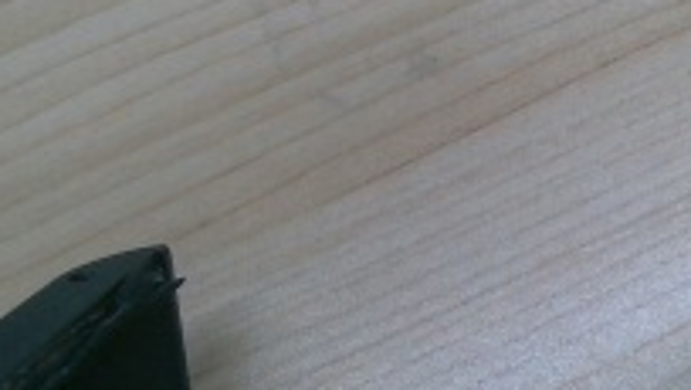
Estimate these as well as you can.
Prompt: Work out how far the bare wooden table at (x=458, y=79) is from the camera's viewpoint. (in cm)
Response: Roughly 12.0 cm

Prompt: Estimate the distance from the camera to pixel (x=374, y=69). (in cm)
Response: Roughly 12.4 cm

Prompt: Please give distance of the bare wooden table at (x=458, y=79) from pixel (x=374, y=69). (in cm)
Response: Roughly 1.4 cm

Prompt: From the viewpoint of this shot, is pixel (x=570, y=256) under 5 cm away? Answer yes or no.
Response: No

Prompt: As seen in the photo, which lies farther from the camera: pixel (x=228, y=154) or pixel (x=72, y=340)?
Response: Pixel (x=228, y=154)

Prompt: Where along the depth axis is pixel (x=442, y=317), counting from the camera in cm?
Response: Roughly 10.1 cm

